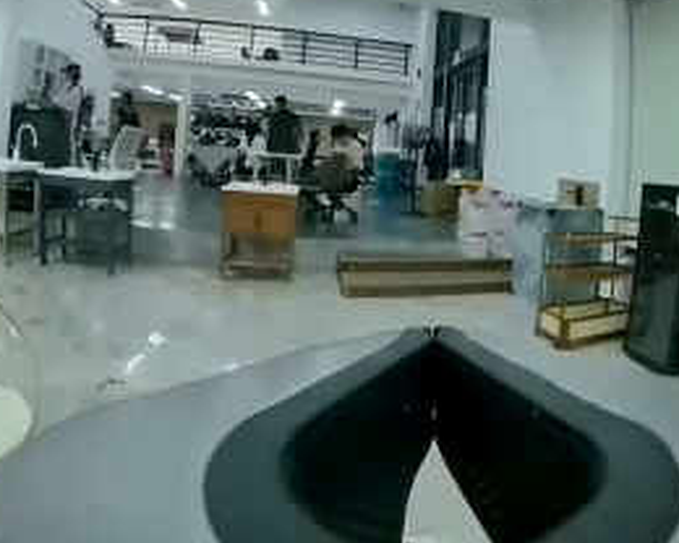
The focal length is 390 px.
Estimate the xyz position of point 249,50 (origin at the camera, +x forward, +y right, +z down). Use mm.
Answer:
(5216, -1451, -3102)

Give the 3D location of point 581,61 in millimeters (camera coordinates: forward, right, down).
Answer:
(2729, 2142, -1773)

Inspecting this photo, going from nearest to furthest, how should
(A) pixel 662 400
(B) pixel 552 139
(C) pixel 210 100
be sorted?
(A) pixel 662 400, (B) pixel 552 139, (C) pixel 210 100

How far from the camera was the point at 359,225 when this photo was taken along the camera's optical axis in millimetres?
4637

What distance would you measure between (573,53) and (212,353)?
372.5cm

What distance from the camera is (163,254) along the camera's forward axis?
3.776 meters

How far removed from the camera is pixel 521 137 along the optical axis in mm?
3949

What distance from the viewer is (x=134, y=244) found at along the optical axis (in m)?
3.752

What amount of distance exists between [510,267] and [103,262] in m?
3.721

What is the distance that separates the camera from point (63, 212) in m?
3.420

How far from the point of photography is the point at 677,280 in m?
1.730

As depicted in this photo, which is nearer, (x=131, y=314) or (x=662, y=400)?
(x=662, y=400)

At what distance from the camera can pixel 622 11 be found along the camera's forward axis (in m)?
2.206

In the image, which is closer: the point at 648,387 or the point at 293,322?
the point at 648,387

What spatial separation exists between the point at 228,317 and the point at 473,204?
8.103 feet

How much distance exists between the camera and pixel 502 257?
365.9 cm

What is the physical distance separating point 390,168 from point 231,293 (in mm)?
3575

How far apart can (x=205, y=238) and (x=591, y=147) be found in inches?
140.75

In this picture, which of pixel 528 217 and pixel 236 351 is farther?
pixel 528 217

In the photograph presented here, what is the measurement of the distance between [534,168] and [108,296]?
157.50 inches

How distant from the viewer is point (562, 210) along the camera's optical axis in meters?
2.683

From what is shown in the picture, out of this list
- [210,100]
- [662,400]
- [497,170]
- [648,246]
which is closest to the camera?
[662,400]

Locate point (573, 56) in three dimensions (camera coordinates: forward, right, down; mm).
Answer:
(2817, 2132, -1880)
